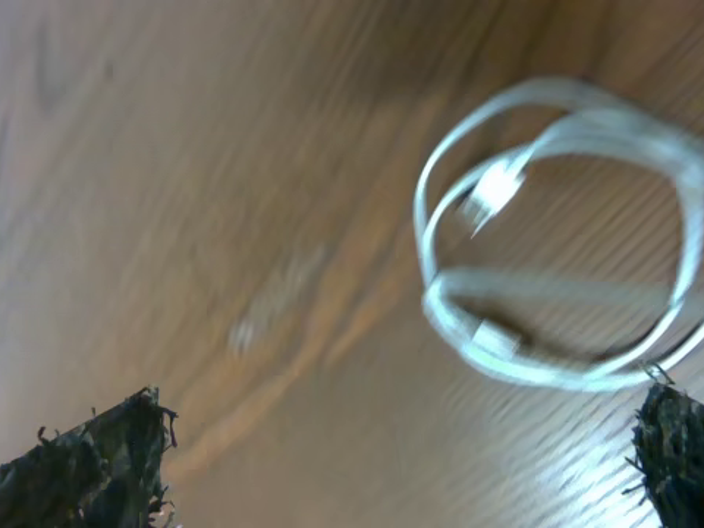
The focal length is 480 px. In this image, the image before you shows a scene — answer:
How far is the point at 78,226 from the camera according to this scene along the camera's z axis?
327 millimetres

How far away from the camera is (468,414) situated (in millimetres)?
208

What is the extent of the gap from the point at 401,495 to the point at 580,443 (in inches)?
3.62

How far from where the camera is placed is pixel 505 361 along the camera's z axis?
19.6cm

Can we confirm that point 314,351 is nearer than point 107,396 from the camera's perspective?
Yes

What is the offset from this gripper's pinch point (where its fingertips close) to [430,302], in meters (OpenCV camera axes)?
(0.027, -0.017, 0.114)

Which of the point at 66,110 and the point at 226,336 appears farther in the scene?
the point at 66,110

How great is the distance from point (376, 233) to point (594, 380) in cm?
11.0

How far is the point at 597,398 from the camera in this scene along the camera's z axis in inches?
7.06

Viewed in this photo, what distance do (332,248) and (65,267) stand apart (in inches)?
8.55

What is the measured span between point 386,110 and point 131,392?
251 millimetres

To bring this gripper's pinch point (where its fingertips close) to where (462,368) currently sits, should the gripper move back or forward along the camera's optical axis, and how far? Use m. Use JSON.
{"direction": "forward", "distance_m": 0.111}

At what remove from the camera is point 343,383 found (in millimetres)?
239

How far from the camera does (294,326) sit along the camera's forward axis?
24.9 cm

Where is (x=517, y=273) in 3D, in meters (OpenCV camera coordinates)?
(0.067, 0.004, 0.188)

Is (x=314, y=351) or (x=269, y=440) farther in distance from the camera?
(x=269, y=440)

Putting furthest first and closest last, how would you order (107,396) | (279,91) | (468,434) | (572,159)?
(107,396) > (279,91) > (468,434) > (572,159)

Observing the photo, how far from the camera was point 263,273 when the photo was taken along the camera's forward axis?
0.254 m

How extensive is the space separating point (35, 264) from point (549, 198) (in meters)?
0.353

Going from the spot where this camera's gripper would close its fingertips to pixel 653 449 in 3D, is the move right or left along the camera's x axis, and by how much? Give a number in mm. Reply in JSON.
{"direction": "right", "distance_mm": 50}

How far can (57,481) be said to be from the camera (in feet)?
0.232

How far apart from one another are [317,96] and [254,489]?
0.727 ft

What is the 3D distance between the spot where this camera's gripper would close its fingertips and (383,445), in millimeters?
148

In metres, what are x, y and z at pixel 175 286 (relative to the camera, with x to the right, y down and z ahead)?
(-0.103, 0.013, 0.289)

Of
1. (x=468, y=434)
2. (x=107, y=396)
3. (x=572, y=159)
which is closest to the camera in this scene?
(x=572, y=159)

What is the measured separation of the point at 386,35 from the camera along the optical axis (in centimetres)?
20.1

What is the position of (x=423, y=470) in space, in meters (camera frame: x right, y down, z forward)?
(0.034, 0.098, 0.224)
